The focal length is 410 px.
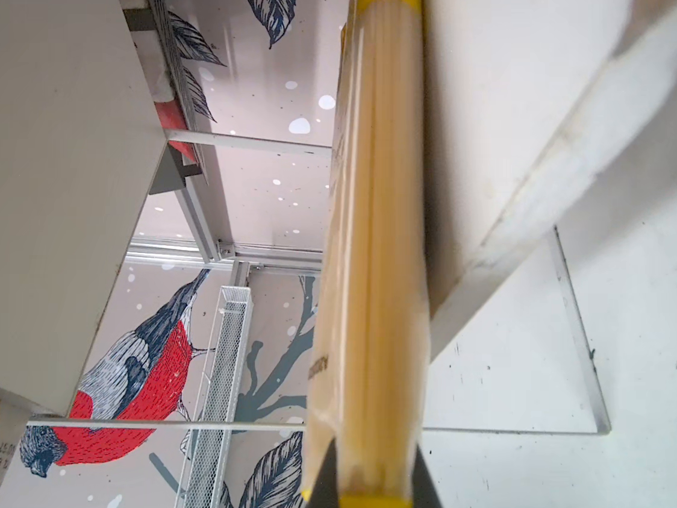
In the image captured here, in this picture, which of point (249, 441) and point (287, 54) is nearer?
point (287, 54)

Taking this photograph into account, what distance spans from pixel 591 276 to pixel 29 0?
0.347 metres

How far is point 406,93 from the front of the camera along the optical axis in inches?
3.73

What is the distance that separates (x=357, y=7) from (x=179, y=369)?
793 mm

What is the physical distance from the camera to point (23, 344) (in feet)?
0.664

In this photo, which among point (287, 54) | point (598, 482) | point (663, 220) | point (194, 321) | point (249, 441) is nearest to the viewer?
point (663, 220)

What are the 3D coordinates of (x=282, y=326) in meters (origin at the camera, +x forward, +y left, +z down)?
(0.842, 0.106, 0.135)

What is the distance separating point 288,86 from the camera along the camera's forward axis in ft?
1.713

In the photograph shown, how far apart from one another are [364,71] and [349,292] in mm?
52

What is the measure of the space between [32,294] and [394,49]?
19.9 cm

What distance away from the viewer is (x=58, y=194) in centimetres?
21.4

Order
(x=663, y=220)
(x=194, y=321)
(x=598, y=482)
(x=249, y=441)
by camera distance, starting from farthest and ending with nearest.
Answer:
1. (x=194, y=321)
2. (x=249, y=441)
3. (x=598, y=482)
4. (x=663, y=220)

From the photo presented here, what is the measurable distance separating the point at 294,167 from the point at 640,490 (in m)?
0.559

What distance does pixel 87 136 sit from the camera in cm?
23.2

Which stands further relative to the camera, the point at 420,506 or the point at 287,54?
the point at 287,54

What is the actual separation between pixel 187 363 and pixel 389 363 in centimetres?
79.6

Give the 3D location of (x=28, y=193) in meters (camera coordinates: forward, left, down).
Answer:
(0.192, 0.136, -0.026)

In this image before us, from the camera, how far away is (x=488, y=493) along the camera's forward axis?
42.8cm

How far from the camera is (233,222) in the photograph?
799 mm

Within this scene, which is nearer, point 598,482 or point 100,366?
point 598,482

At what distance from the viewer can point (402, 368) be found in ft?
0.258

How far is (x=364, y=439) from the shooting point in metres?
0.077

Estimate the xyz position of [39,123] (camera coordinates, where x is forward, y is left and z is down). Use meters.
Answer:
(0.195, 0.135, -0.057)
